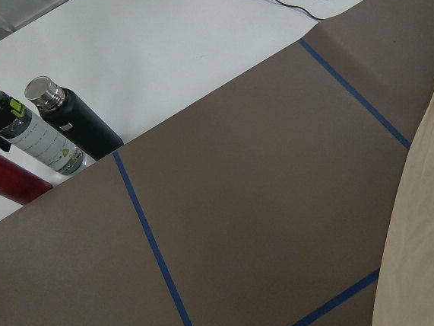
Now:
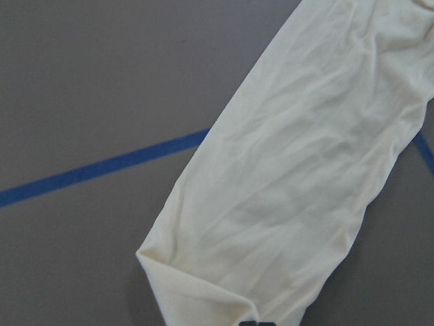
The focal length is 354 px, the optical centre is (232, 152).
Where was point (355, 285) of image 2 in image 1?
out of view
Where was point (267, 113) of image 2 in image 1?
[407, 254]
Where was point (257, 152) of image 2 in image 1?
[409, 280]
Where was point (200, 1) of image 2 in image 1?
[343, 190]
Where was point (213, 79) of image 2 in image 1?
[369, 239]
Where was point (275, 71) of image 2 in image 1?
[402, 225]
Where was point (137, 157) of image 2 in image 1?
[345, 296]
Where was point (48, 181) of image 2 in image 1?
[306, 319]
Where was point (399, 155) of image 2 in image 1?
out of view
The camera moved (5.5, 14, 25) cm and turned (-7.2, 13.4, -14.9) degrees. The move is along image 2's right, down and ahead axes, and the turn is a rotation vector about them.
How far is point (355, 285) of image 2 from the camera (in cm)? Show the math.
In image 1: out of view, so can't triangulate
Depth: about 22.6 cm
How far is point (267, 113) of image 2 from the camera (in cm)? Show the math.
In image 1: (407, 254)
Lens distortion: small
Without the rotation = (407, 254) rotated by (7.2, -13.4, 14.9) degrees = (288, 229)
Disparity in y = 229 - 113 = 116 px
Pixels from centre = 229 - 152 = 77 px
Depth = (focal length * move down - pixels from centre * move ahead) / disparity = (354 * 14 - 77 * 25) / 116 = (4956 - 1925) / 116 = 3031 / 116 = 26.1 cm
